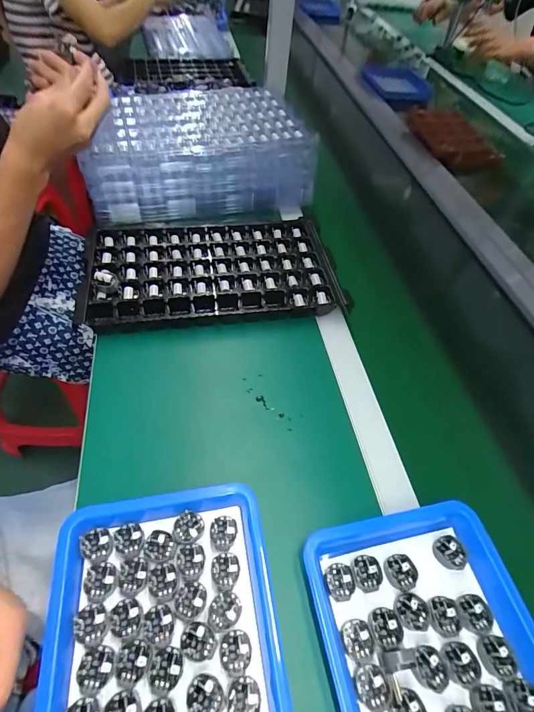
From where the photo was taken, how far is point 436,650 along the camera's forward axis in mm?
305

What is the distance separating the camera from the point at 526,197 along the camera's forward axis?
107.9 cm

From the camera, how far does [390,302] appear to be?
1.384 m

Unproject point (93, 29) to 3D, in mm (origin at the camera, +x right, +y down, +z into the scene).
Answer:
(-424, -797, 917)

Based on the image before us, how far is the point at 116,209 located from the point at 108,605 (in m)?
0.530

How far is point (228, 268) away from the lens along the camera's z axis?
55.2 cm

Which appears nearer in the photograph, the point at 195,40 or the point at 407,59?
the point at 195,40

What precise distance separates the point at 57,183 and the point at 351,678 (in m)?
1.435

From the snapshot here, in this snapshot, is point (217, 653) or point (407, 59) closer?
point (217, 653)

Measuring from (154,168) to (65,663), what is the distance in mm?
576

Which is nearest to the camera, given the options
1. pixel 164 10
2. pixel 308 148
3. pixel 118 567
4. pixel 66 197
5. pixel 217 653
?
pixel 217 653

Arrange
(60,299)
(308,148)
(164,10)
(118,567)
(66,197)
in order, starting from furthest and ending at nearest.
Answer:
(66,197) > (164,10) > (60,299) > (308,148) > (118,567)

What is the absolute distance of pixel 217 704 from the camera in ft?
0.908

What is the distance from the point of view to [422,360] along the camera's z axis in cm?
128.2

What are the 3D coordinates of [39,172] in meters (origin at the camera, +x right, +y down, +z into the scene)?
(-0.266, -0.215, 0.440)

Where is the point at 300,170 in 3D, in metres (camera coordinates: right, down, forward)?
(0.058, -0.316, 0.640)

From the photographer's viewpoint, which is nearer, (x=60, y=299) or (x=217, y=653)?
(x=217, y=653)

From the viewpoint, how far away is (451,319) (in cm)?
128.0

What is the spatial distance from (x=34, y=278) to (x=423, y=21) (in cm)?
157.1

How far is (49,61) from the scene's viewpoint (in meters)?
0.497

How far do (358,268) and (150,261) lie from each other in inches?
39.03

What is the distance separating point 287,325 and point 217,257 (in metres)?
0.153

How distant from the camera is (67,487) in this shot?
0.460 m
